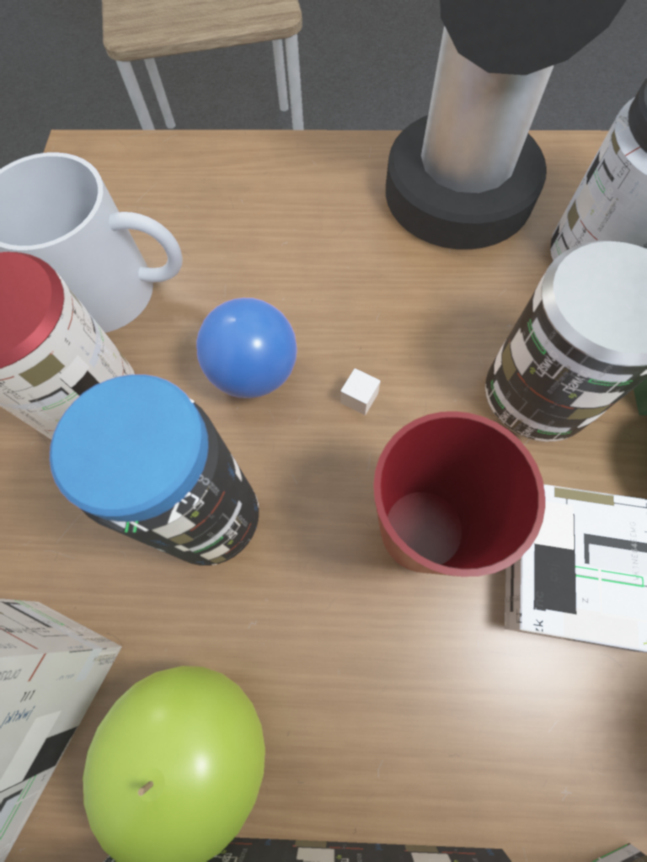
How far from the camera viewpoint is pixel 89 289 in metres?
0.33

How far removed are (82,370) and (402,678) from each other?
251mm

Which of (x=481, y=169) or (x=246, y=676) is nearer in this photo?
(x=246, y=676)

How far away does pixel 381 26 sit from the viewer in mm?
1794

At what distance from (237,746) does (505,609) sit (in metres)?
0.17

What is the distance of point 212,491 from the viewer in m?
0.20

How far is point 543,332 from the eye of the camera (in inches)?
9.77

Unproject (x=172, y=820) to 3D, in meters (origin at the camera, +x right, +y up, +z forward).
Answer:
(-0.060, -0.156, 0.196)

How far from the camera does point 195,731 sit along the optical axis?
0.21m

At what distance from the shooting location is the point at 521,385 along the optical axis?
28.7 centimetres

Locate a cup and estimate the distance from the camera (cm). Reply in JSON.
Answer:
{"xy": [457, 496], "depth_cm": 29.6}

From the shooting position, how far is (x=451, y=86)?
308 mm

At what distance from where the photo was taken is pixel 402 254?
389 mm

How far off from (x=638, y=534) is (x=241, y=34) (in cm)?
127.0

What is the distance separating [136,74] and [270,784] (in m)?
2.15

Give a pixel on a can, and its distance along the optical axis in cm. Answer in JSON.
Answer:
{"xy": [574, 343], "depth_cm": 23.4}

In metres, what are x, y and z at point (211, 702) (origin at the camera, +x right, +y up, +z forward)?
(-0.051, -0.123, 0.222)

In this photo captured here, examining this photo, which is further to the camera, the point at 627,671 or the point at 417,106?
the point at 417,106

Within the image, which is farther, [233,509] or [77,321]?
[77,321]
